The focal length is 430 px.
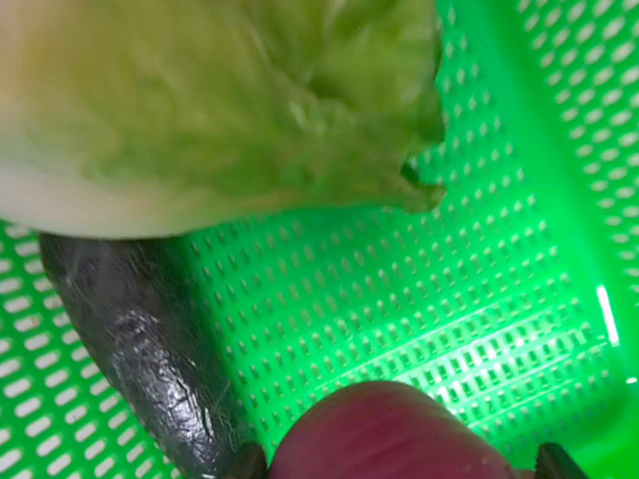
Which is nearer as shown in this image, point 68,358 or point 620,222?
point 620,222

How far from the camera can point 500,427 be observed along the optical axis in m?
0.194

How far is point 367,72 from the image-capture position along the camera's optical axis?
0.355 ft

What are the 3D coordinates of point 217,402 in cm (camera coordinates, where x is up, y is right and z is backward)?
(-6.5, -4.1, -20.1)

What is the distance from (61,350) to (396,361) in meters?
0.136

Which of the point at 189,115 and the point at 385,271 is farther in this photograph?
the point at 385,271

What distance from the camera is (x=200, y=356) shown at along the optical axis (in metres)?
0.198

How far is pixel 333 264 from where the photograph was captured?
0.658 ft

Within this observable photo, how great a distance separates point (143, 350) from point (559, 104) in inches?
7.32

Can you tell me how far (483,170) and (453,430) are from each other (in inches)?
4.83

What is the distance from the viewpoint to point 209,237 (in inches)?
8.24

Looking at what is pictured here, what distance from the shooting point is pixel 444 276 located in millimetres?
190

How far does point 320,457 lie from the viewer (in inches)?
3.41

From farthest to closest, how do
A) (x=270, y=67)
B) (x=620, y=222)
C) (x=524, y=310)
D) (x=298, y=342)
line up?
1. (x=298, y=342)
2. (x=524, y=310)
3. (x=620, y=222)
4. (x=270, y=67)

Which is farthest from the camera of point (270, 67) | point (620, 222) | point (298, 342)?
point (298, 342)

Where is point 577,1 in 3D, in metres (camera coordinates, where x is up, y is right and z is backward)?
(0.073, 0.084, -0.126)

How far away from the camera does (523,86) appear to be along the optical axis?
16.6 cm

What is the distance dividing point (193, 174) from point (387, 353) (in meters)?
0.120

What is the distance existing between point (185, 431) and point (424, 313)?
110 millimetres

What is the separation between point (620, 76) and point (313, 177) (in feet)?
0.335

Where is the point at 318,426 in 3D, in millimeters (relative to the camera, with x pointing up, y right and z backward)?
(-36, 1, -93)

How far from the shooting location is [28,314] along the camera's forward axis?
190 mm

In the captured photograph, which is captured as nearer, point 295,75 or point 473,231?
point 295,75
